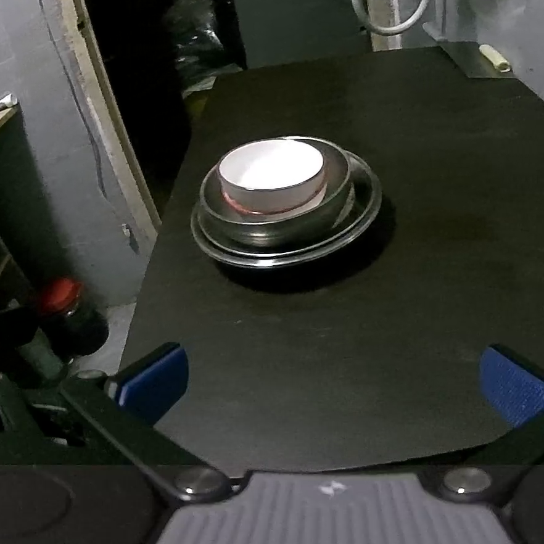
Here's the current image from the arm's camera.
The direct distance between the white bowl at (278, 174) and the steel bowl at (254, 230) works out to 4.6 centimeters.
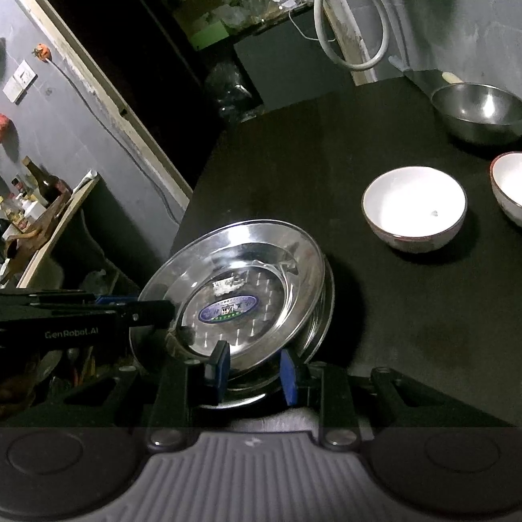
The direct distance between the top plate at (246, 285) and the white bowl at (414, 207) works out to 15.6 centimeters.
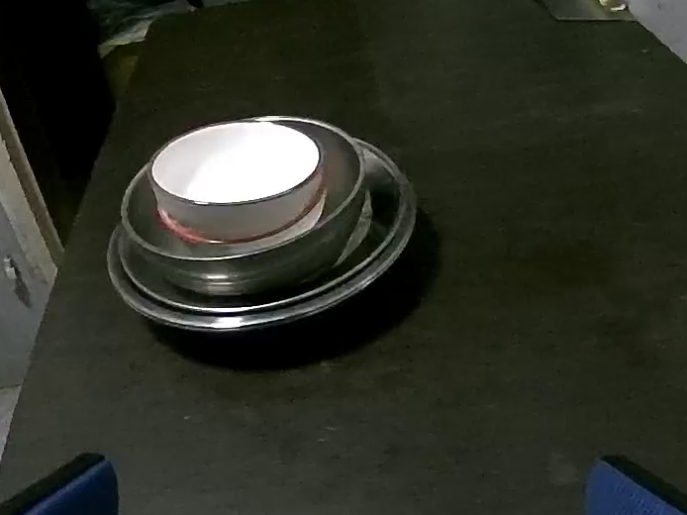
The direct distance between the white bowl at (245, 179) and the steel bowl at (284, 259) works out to 4.3 centimeters.
